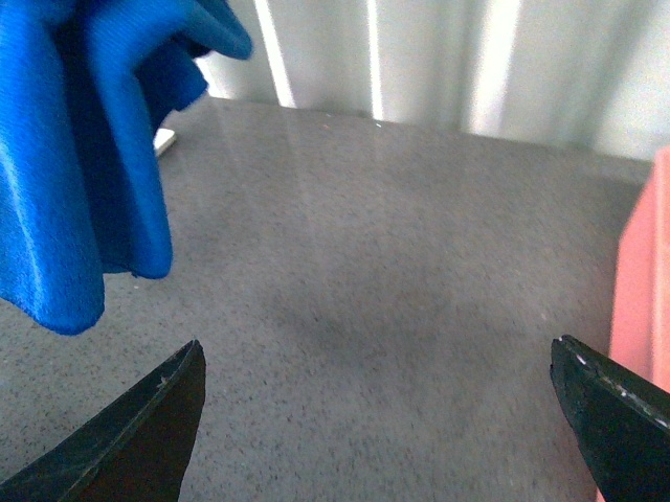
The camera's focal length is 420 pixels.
the surface at (419,141) z distance from camera = 562 mm
the surface at (262,223) depth from viewpoint = 500 mm
nearer item, the surface at (479,478) vs the surface at (240,225) = the surface at (479,478)
